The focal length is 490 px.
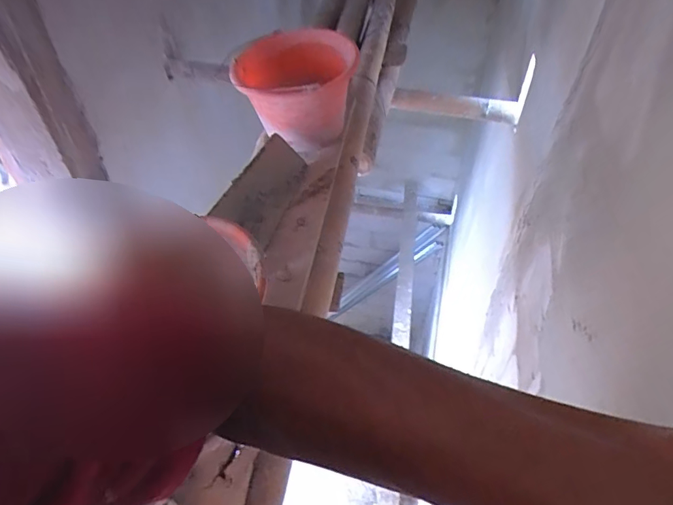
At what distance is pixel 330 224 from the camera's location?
913 millimetres

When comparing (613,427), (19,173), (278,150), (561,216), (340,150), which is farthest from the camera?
(19,173)

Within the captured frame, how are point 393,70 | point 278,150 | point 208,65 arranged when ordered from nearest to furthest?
1. point 278,150
2. point 393,70
3. point 208,65

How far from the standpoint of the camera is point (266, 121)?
986 millimetres

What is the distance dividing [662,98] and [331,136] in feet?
2.11

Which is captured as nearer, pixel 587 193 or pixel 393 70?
pixel 587 193

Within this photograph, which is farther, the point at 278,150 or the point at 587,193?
the point at 278,150

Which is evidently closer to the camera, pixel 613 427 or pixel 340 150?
pixel 613 427

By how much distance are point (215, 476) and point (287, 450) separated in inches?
17.15

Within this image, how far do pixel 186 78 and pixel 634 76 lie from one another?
1738 mm

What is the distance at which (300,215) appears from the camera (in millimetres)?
909

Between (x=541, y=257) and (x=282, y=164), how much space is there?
1.659 feet

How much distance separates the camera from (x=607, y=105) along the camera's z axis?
0.67 m

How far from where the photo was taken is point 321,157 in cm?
102.7

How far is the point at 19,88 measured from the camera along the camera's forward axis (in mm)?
1103

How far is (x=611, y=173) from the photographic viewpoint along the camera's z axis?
0.59 m

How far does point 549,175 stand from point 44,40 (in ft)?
3.60

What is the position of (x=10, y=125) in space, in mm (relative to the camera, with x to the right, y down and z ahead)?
(-771, -301, 1159)

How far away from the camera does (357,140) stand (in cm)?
111.9

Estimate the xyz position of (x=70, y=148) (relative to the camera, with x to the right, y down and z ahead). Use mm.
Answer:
(-697, -271, 1281)

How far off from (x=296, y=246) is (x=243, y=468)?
1.238ft

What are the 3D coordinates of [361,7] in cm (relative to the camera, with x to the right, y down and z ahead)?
(7.7, -75.4, 150.8)

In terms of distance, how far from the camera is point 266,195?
0.89m
